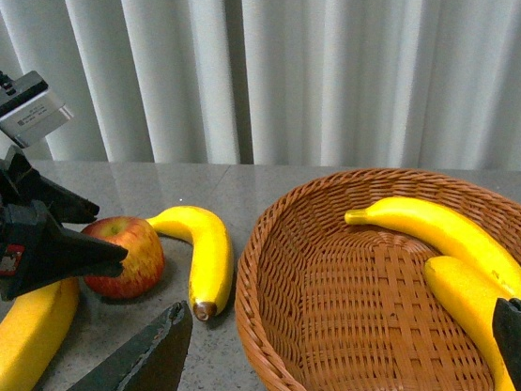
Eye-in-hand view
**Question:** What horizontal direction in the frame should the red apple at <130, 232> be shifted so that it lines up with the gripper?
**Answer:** Right

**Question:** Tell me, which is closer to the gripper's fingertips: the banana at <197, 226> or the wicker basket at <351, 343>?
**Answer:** The wicker basket

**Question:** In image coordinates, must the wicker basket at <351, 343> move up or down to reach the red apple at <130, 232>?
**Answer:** Up

